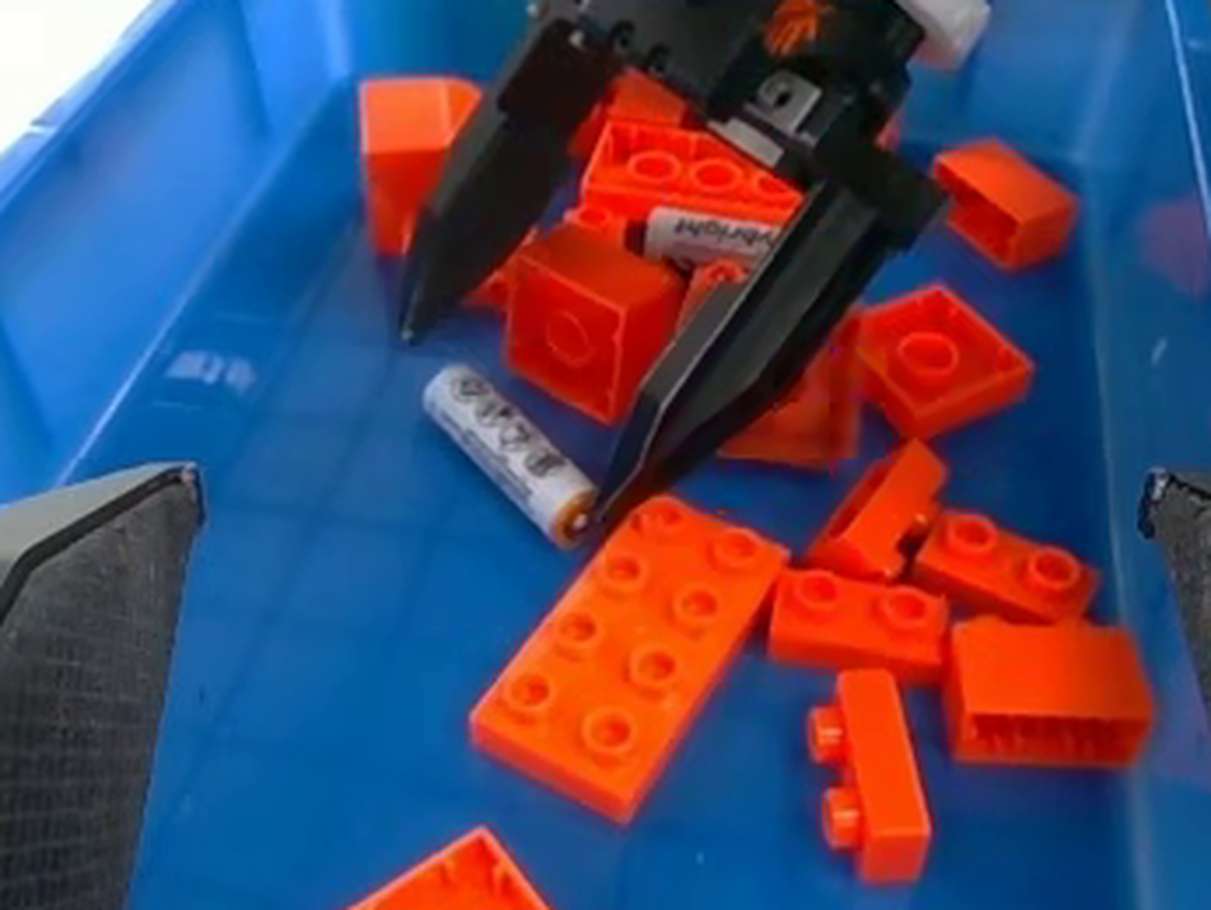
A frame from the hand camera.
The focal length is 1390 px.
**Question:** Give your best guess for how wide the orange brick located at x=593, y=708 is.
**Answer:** 29 mm

